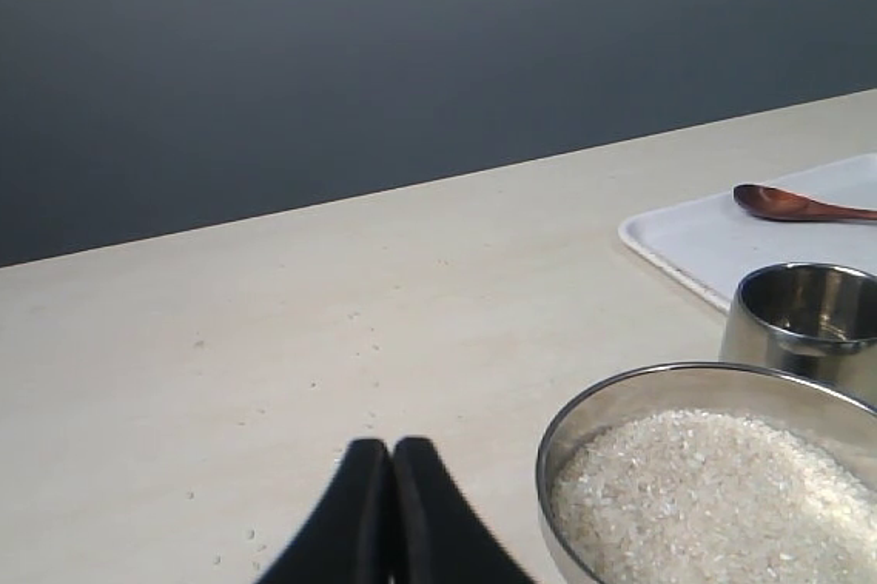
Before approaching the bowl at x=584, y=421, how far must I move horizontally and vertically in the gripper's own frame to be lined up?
Right: 8.2 cm, then down: 8.6 cm

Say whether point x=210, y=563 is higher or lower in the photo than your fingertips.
Lower

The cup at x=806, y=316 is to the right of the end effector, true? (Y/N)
Y

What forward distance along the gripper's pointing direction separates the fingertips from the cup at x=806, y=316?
26.8 cm

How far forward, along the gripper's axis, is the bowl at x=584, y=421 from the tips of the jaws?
17.2 cm

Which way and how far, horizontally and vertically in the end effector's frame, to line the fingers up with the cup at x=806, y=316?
Right: 22.0 cm, then down: 7.9 cm

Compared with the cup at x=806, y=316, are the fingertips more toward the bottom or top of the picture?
Bottom

